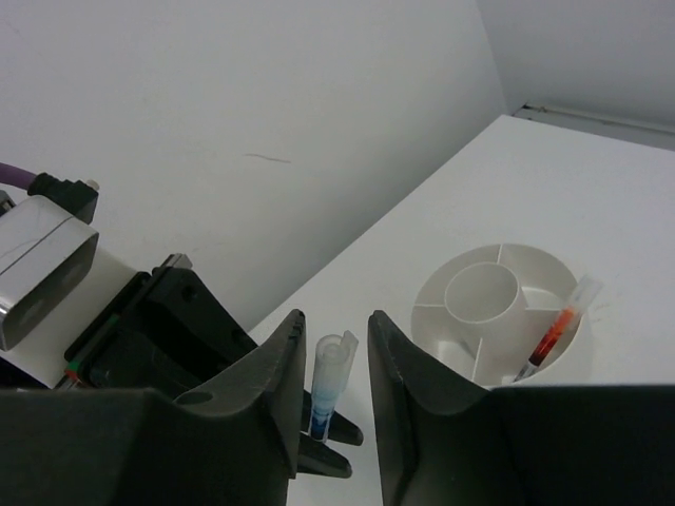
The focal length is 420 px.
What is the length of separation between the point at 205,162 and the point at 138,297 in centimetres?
47.2

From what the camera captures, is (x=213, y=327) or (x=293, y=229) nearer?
(x=213, y=327)

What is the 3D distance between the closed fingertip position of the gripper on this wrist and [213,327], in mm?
73

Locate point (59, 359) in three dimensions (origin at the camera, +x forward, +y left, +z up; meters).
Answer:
(0.164, 0.113, -0.042)

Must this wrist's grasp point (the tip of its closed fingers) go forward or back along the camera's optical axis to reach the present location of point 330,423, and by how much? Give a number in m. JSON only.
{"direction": "forward", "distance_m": 0.049}

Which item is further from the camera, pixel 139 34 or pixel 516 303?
pixel 139 34

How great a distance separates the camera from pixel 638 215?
17.55 inches

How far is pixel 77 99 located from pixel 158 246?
223 mm

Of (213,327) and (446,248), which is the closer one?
(213,327)

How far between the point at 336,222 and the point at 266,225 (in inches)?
5.14

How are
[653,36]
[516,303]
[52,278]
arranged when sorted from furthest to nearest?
[653,36], [516,303], [52,278]

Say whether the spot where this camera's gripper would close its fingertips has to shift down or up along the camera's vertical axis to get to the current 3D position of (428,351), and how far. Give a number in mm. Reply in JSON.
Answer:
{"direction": "down", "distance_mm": 72}

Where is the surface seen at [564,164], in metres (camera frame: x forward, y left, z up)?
(0.550, -0.297, 0.122)

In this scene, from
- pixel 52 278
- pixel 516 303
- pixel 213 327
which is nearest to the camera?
pixel 52 278

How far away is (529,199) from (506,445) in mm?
563

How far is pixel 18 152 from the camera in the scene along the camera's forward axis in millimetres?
509

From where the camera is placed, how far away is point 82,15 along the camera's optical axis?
1.575ft

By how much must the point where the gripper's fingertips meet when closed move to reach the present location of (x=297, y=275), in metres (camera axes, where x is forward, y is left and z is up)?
(0.617, 0.080, -0.013)

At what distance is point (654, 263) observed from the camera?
0.404m

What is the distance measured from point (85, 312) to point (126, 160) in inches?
18.18

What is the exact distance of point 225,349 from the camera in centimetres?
19.3

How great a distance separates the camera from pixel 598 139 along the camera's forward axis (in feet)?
1.809

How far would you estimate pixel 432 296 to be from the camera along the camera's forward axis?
41.5 cm

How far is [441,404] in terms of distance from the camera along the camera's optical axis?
0.068m

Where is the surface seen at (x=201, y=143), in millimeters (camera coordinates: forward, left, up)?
(597, 203, 162)

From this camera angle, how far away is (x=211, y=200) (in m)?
0.638

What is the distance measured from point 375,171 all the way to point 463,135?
0.638 ft
